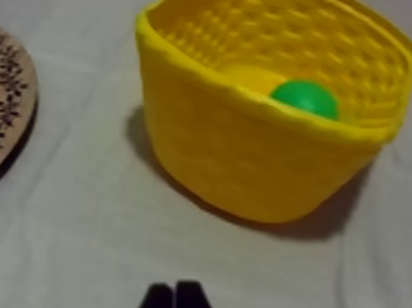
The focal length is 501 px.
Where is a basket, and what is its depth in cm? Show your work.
Pixel: (243, 152)
Endpoints: (135, 29), (378, 150)
Size in the image = √((378 - 135)² + (150 - 29)²) = 271 px
Real size ≈ 16.3 cm
Distance = focal length · real size / size in the image = 501 · 16.3 / 271 = 30.1 cm
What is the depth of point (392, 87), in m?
0.390
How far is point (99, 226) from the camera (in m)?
0.321
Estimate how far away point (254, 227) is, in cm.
34.8
